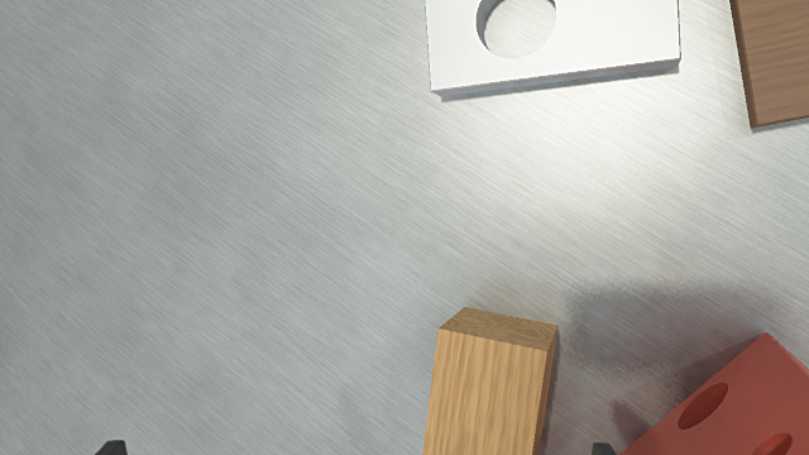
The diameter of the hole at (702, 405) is 2.0 centimetres.
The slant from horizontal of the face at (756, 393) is 90 deg.
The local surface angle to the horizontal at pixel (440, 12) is 0 deg.
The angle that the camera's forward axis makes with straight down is 20 deg.
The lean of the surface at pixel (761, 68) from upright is 90 deg.
